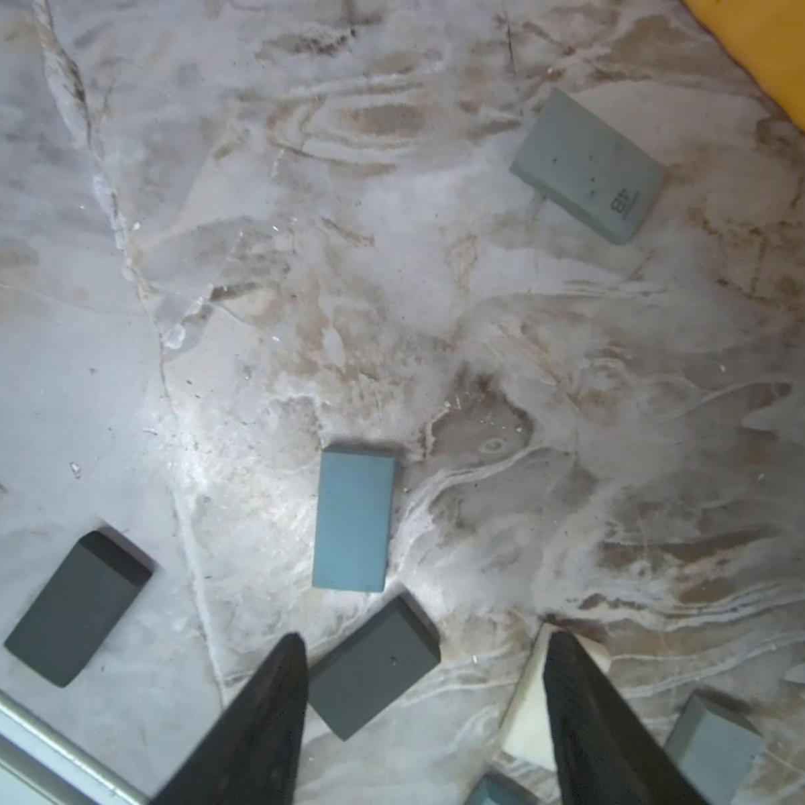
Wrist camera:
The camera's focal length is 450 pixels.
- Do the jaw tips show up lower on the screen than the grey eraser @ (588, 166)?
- Yes.
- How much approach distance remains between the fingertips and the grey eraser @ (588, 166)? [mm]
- Still 96 mm.
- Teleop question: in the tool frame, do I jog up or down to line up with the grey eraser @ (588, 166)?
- Move the gripper up.
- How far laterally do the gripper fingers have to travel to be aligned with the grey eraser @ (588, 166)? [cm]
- Best guess: 5 cm right.
